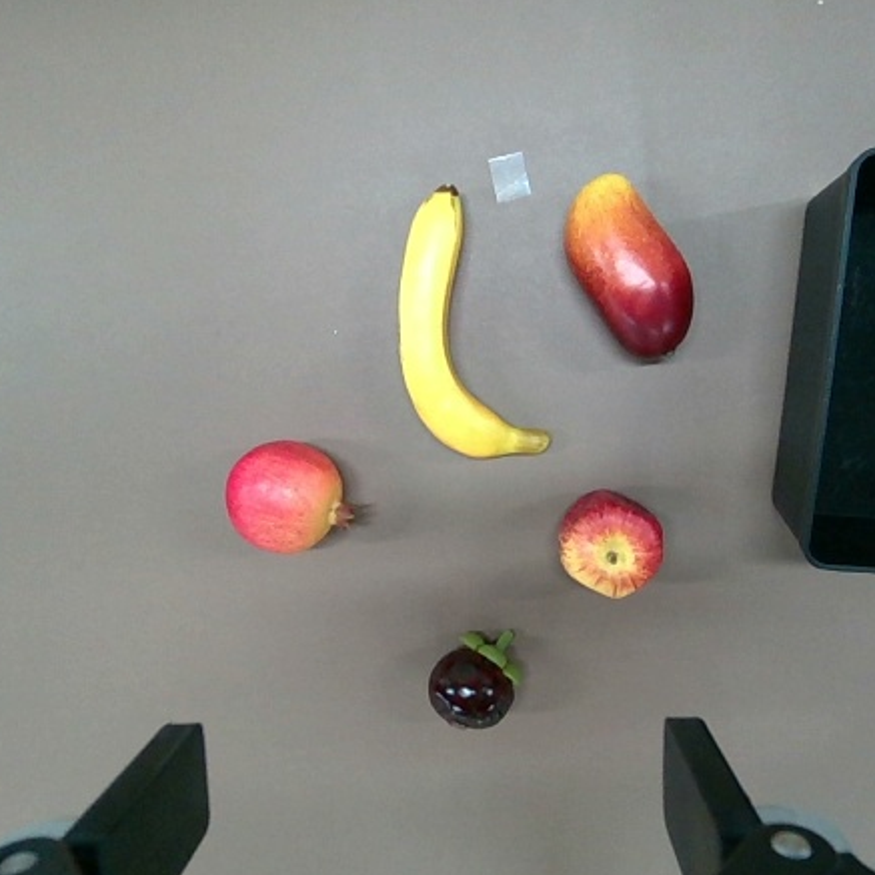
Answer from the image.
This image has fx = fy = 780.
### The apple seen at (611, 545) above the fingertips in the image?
yes

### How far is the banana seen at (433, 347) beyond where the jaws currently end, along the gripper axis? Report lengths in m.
roughly 0.373 m

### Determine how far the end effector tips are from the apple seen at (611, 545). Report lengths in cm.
roughly 35.5 cm

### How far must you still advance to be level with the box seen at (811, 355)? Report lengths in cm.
roughly 32.3 cm

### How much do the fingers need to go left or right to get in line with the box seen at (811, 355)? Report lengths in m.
right: 0.209 m

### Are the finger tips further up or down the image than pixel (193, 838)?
up

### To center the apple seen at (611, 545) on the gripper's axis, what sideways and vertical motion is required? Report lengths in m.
right: 0.090 m and down: 0.033 m

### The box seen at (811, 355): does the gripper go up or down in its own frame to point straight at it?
up

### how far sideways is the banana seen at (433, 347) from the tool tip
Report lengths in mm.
left: 28 mm

